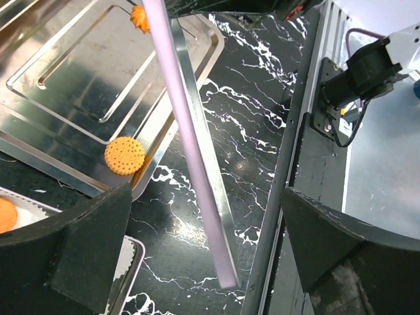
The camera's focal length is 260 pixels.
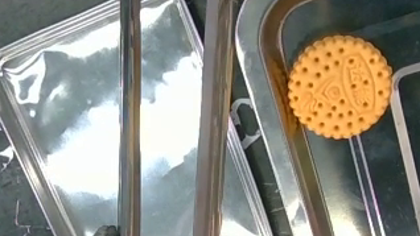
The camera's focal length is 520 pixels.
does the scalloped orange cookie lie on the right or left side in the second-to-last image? left
